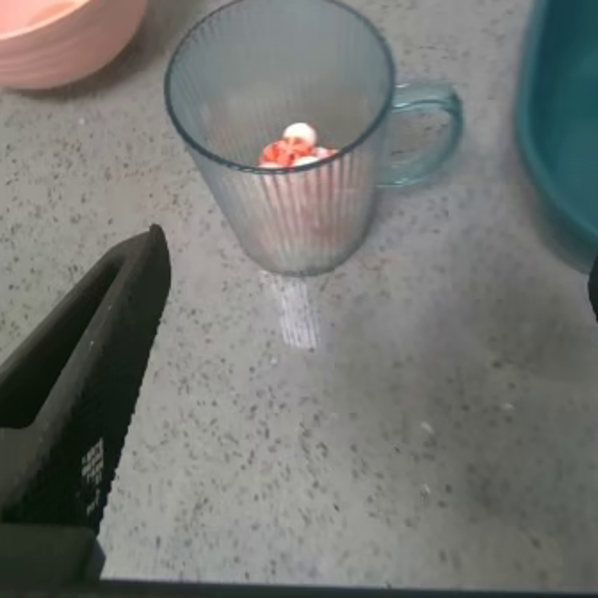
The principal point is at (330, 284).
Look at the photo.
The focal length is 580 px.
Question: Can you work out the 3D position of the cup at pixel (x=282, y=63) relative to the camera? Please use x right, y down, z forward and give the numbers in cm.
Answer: [-2.1, -9.5, 25.0]

